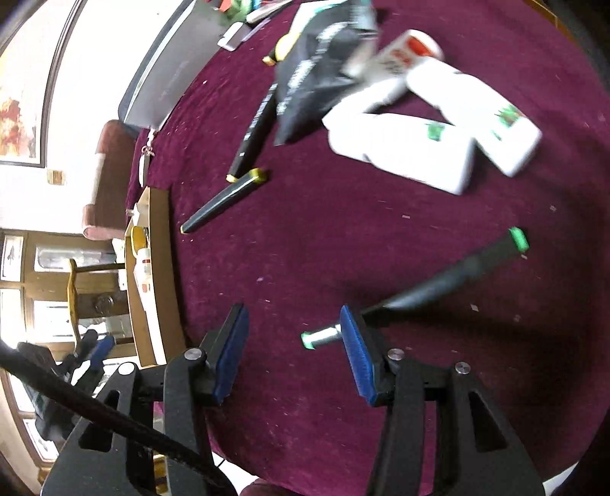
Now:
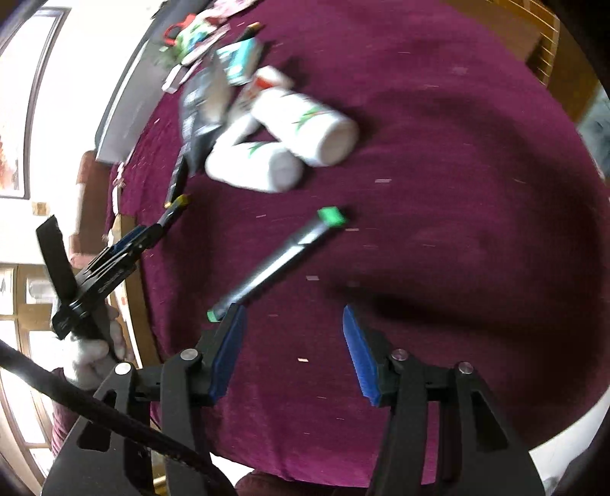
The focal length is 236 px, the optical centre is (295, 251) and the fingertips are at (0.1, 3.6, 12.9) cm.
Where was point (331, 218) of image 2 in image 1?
[521, 241]
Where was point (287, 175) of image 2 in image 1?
[465, 173]
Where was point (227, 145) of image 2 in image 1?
[356, 110]
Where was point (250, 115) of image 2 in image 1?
[400, 81]
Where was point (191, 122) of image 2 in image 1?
[306, 69]
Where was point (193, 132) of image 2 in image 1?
[311, 83]
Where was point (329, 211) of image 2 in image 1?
[518, 233]
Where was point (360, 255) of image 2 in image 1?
[529, 287]
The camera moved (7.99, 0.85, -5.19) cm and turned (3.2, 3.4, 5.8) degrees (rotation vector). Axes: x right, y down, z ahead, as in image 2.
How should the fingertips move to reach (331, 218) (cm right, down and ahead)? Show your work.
In image 1: (521, 241)
Lens distortion: too large to triangulate
Estimated depth ≈ 13.4 cm
Right of the camera = (x − centre x) × depth ÷ focal length = (331 − 295) × 13.4 ÷ 236 = 2.0 cm
Down from the camera = (y − centre y) × depth ÷ focal length = (218 − 251) × 13.4 ÷ 236 = -1.9 cm
Offset = (right, down, depth) − fingertips = (2.0, -1.9, 13.4) − (0.1, 3.6, 12.9) = (1.9, -5.5, 0.5) cm
Between the fingers? no
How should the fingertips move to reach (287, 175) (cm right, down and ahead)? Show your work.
In image 1: (465, 173)
Lens distortion: too large to triangulate
Estimated depth ≈ 14.7 cm
Right of the camera ≈ -0.5 cm
Down from the camera ≈ -4.9 cm
Offset = (right, down, depth) − fingertips = (-0.5, -4.9, 14.7) − (0.1, 3.6, 12.9) = (-0.6, -8.5, 1.8) cm
Between the fingers? no
